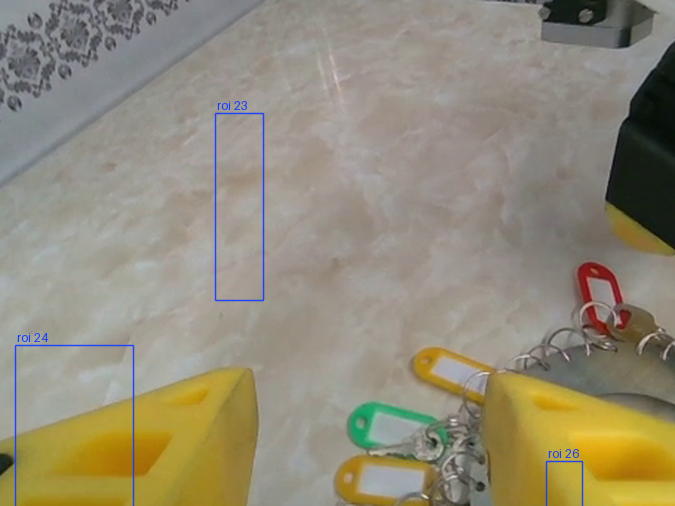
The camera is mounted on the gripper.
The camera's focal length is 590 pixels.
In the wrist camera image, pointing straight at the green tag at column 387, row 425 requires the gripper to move down.
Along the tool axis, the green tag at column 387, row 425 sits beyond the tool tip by 13.8 cm.
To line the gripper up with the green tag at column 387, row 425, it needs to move 0.9 cm right.
